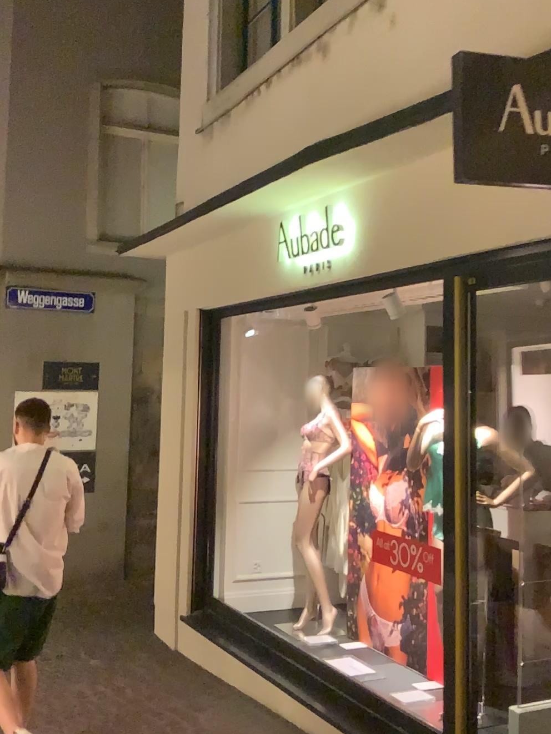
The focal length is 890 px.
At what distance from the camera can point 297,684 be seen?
5027mm

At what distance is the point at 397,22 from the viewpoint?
4.14 meters

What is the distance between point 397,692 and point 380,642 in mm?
379

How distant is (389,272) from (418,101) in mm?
814

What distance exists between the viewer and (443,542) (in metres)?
3.95

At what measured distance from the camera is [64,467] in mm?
4518

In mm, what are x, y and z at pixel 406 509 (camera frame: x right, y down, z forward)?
(673, 730, 4615)

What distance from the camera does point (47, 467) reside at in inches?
175

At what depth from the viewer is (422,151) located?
3.72 m

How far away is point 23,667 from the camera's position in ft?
14.4

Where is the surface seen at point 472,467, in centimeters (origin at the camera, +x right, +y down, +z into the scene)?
(88, 45, 399)

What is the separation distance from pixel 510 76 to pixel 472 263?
133cm

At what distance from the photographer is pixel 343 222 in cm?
459

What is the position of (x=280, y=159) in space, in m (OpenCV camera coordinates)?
(0.03, -1.07, 4.53)

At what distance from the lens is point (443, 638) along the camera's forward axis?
12.7 feet
